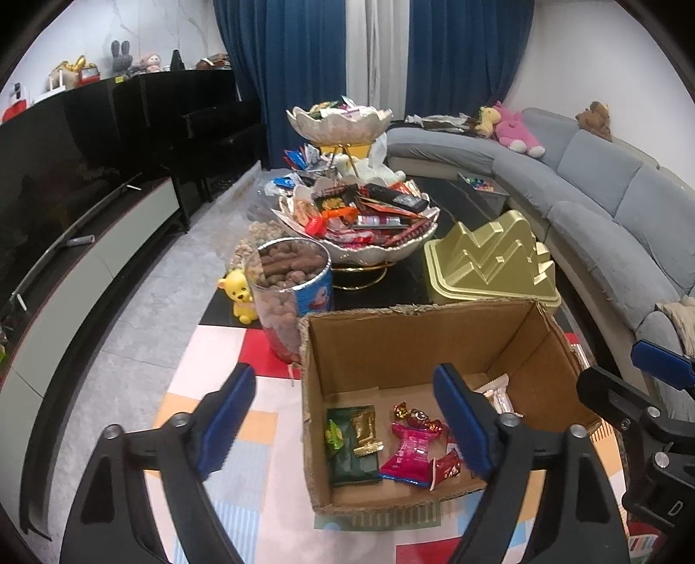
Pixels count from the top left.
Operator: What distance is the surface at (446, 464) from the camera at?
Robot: Around 20.9 cm.
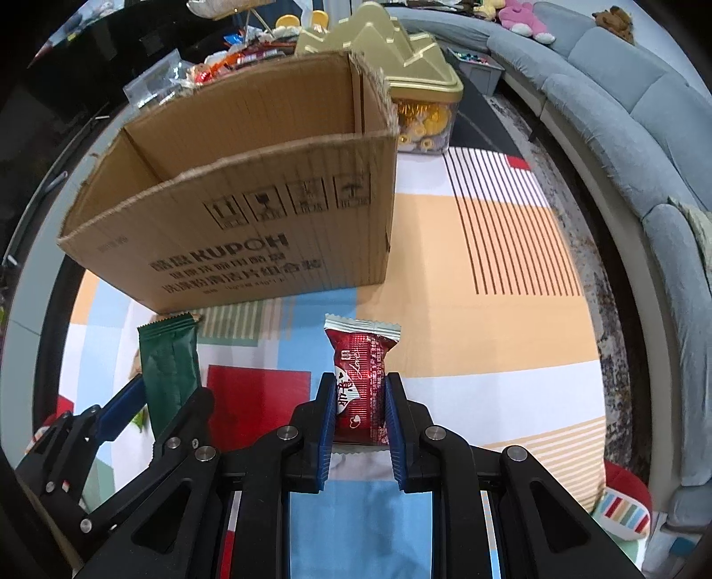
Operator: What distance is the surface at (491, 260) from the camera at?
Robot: Around 24.3 cm.
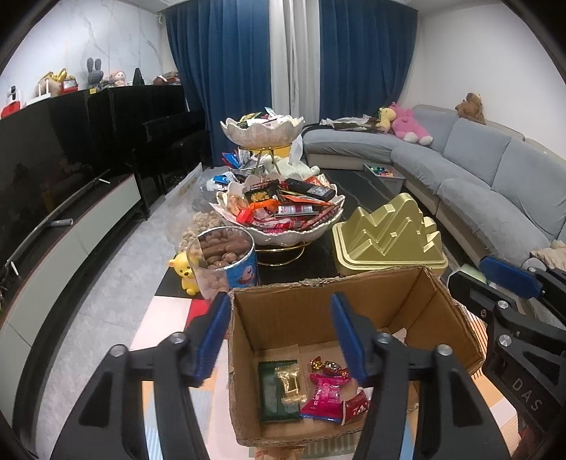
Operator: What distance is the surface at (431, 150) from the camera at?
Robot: Around 156.6 cm.
